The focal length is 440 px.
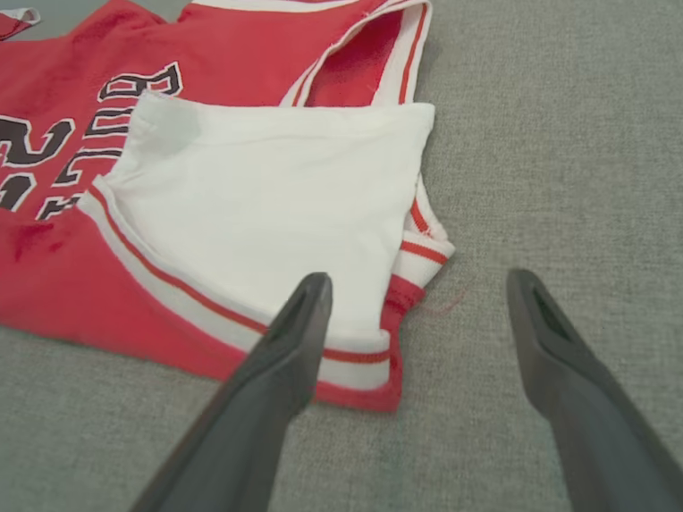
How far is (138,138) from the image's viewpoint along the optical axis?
20.2 cm

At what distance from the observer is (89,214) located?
199mm

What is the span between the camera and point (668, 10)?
0.197 meters

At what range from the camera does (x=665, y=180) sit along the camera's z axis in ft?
0.475

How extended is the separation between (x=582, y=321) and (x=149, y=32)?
291 mm

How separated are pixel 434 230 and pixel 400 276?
0.073ft

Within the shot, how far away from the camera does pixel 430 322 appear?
0.473ft

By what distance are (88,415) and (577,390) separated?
0.549 ft

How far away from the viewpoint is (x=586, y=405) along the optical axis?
2.81 inches

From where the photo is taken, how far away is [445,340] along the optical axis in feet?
0.458

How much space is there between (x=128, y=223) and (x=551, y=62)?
0.198 meters

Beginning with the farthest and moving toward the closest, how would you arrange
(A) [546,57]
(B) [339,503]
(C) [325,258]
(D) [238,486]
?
(A) [546,57] > (C) [325,258] > (B) [339,503] > (D) [238,486]

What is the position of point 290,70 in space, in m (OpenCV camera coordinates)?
(-0.026, -0.099, 0.237)

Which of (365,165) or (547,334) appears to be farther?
(365,165)

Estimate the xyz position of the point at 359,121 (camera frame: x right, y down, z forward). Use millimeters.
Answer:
(8, -58, 191)

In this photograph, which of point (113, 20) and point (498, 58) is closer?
point (498, 58)

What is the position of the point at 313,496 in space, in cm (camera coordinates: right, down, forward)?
(-0.8, 7.0, 13.2)

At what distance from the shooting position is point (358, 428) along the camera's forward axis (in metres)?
0.136

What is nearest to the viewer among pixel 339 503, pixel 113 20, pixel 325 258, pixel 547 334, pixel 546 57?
pixel 547 334

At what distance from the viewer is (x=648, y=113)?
6.39 inches

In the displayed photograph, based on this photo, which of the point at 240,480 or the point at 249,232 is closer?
the point at 240,480

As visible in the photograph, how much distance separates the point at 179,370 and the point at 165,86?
6.90 inches
